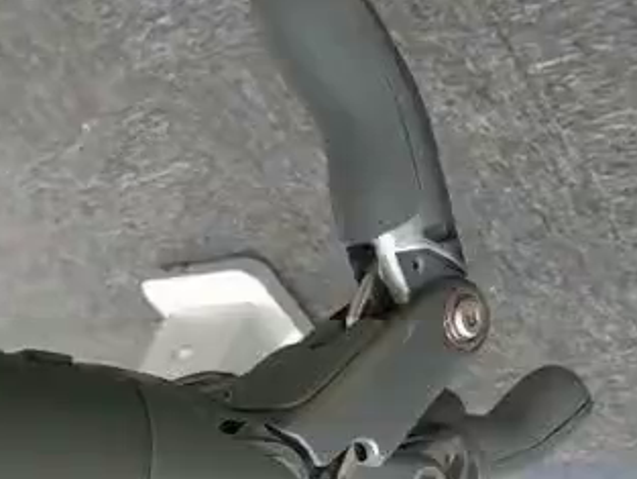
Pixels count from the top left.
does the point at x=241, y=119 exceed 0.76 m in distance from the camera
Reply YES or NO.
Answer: YES.
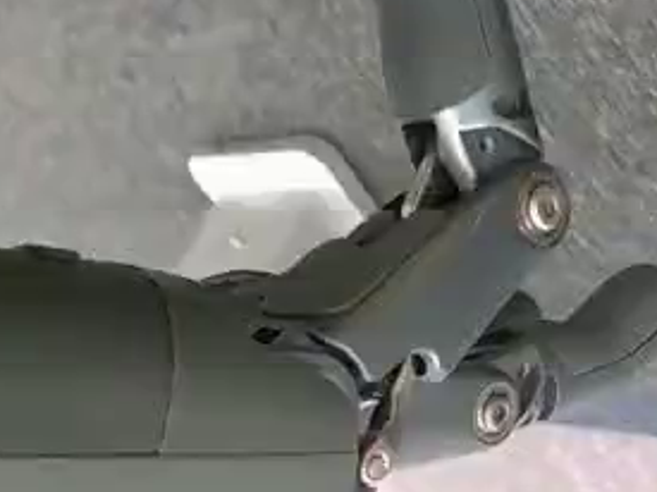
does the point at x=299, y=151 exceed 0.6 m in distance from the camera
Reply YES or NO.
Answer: YES.
